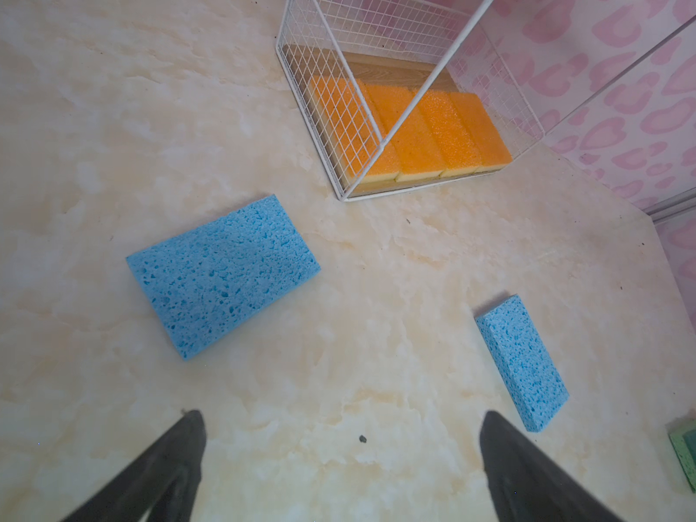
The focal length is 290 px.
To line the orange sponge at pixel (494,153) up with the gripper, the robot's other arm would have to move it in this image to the left.
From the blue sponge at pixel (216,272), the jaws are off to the right as seen in the photo.
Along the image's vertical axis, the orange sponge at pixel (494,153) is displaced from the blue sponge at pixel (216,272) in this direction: up.
